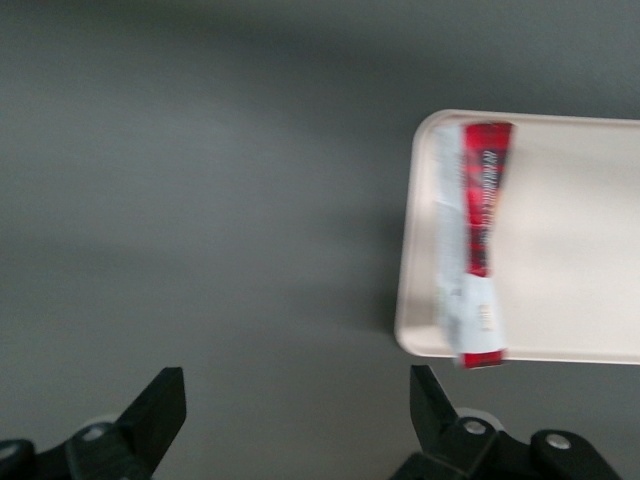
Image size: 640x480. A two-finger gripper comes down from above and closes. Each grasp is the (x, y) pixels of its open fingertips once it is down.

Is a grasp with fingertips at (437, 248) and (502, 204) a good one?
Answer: Yes

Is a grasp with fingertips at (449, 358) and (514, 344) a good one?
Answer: No

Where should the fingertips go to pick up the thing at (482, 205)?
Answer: [[437, 251], [497, 243]]

